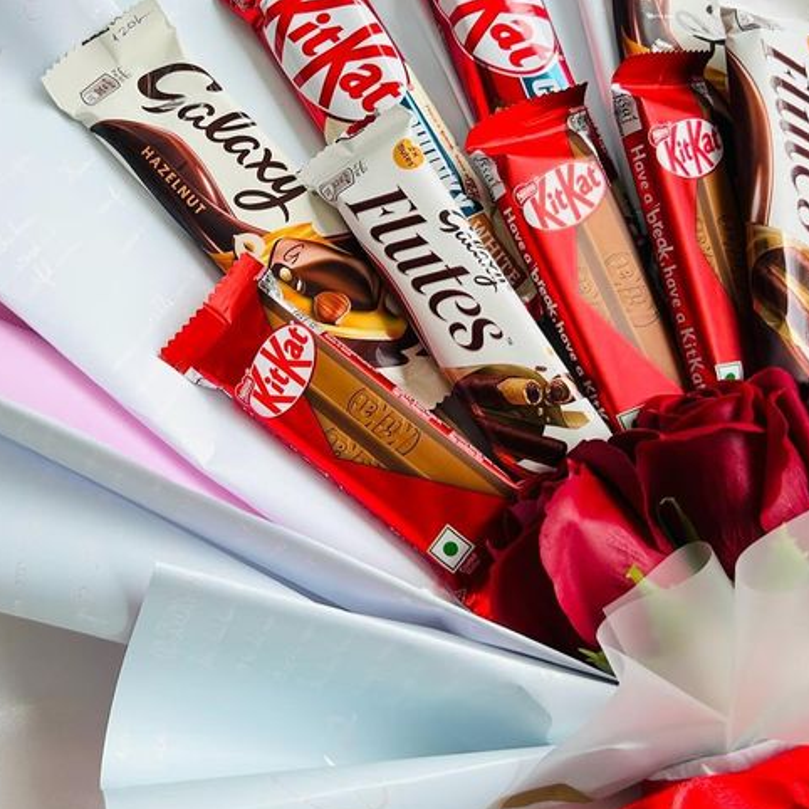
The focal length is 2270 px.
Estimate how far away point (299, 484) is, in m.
0.655
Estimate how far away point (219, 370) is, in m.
0.655
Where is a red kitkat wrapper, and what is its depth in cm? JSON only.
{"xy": [346, 420], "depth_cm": 64.6}
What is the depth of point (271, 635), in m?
0.595
